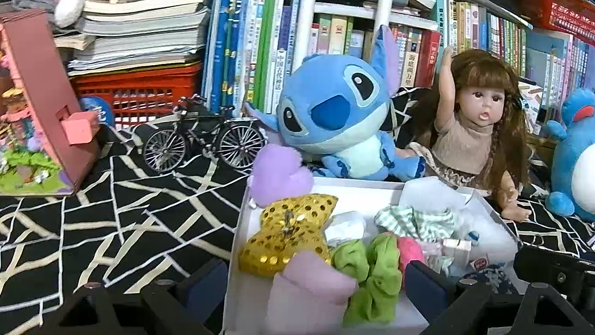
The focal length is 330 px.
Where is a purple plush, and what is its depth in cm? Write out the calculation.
Position in the image: (279, 176)
Edge pixels: (250, 180), (301, 164)
Span in pixels = sqrt((301 - 250)^2 + (180 - 164)^2) = 53 px
Physical span ≈ 5.9 cm
Distance from the camera = focal length * physical span / span in pixels = 330 * 5.9 / 53 = 36.7 cm
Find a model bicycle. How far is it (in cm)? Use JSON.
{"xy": [235, 140], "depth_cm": 45.1}
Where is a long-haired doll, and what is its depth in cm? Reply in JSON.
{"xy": [470, 122], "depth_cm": 42.7}
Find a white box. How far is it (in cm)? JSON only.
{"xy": [248, 292], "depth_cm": 25.7}
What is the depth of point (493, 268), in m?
0.272
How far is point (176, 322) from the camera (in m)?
0.071
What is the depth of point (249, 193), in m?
0.357
